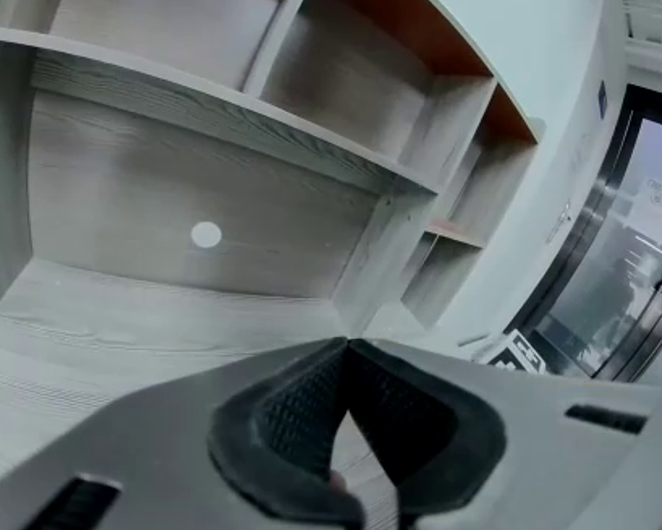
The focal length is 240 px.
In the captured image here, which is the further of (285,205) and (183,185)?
(285,205)

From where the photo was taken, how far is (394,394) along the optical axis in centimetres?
8.3

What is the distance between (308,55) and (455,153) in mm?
277

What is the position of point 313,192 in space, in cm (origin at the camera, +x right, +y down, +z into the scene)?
(-3.3, -12.9, 41.9)

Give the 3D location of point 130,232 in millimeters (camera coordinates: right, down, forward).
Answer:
(-327, -41, 338)

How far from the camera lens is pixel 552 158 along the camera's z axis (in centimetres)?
72.5

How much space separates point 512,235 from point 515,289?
0.71 metres

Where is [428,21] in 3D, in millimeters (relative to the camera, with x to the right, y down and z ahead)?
(128, -324, 214)

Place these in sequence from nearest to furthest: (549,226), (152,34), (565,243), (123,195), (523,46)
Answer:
1. (152,34)
2. (123,195)
3. (523,46)
4. (549,226)
5. (565,243)

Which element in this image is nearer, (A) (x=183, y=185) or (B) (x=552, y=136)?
(A) (x=183, y=185)

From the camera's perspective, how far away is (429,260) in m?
0.66

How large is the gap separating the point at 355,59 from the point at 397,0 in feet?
0.38

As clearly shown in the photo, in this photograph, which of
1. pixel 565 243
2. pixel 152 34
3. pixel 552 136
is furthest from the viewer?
pixel 565 243

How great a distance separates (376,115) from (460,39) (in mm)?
188

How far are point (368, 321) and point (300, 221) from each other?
238 mm

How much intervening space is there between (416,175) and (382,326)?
1.259ft

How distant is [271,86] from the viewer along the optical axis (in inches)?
11.48

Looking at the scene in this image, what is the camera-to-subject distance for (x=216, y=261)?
0.43m

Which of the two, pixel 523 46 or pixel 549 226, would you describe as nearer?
pixel 523 46

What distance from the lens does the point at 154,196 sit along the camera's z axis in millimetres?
324

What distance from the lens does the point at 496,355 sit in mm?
250

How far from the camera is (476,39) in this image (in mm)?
331

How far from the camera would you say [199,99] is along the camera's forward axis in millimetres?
254
